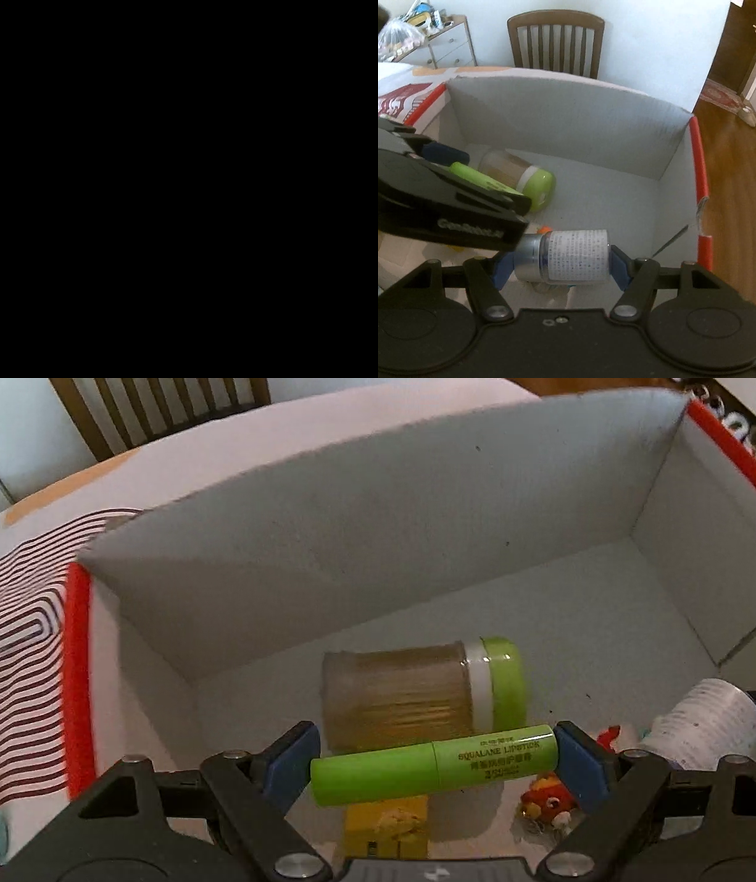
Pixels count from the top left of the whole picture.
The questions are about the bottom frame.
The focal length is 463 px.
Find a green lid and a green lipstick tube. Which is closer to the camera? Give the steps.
Green lid: pixel (507, 685), depth ≈ 17.5 cm
Green lipstick tube: pixel (434, 763), depth ≈ 13.3 cm
Comparison: 13.3 < 17.5
Closer to the camera: green lipstick tube
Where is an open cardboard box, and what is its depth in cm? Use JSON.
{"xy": [379, 529], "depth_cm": 18.7}
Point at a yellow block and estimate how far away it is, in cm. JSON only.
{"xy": [388, 829], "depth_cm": 15.8}
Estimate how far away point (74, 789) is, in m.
0.089
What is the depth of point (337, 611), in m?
0.219
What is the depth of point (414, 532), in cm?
19.7
